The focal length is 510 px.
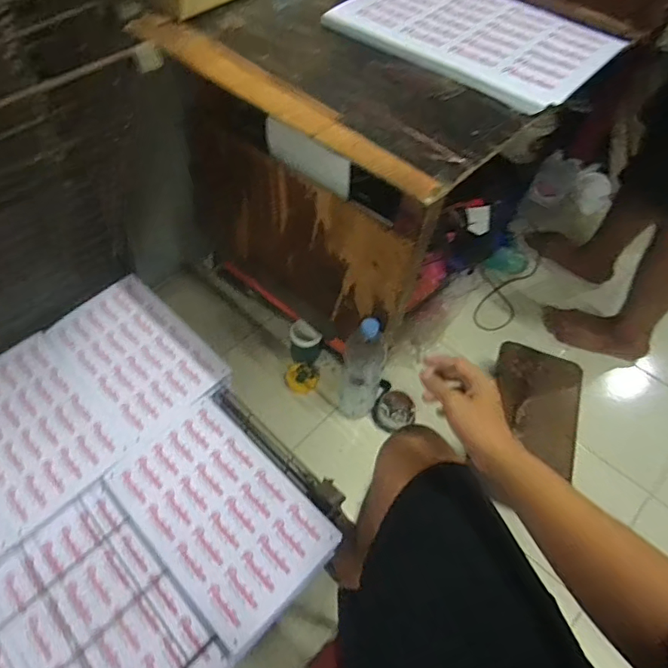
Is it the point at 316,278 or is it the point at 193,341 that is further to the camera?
the point at 316,278

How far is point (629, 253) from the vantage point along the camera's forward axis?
1434 mm

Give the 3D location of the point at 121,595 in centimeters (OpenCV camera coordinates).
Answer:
(-31.0, 37.8, 72.0)

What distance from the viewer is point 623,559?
45.9 cm

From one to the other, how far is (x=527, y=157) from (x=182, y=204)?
3.313 ft

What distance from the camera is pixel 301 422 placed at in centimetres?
119.5

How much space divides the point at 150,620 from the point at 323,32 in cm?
85.9

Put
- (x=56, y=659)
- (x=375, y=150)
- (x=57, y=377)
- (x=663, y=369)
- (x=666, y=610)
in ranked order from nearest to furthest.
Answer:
1. (x=666, y=610)
2. (x=375, y=150)
3. (x=56, y=659)
4. (x=57, y=377)
5. (x=663, y=369)

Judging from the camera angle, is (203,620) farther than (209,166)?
No

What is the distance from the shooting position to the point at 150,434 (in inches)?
32.83

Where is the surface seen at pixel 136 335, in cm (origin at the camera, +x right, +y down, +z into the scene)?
(-38.7, 0.1, 94.4)

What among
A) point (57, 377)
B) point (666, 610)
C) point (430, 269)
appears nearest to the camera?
point (666, 610)

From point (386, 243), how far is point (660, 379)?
3.070ft

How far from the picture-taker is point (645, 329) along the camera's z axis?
1.363 metres

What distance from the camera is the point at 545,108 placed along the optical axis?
607 mm

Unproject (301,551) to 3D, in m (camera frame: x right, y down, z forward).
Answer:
(-0.053, 0.317, 0.761)

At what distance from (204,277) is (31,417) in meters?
0.647

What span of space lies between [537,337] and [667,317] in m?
0.283

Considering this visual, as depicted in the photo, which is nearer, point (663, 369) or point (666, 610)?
point (666, 610)

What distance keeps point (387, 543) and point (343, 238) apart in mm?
535

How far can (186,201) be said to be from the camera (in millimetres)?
1214

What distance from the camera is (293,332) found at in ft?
4.018

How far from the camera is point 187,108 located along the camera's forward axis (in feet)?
3.310
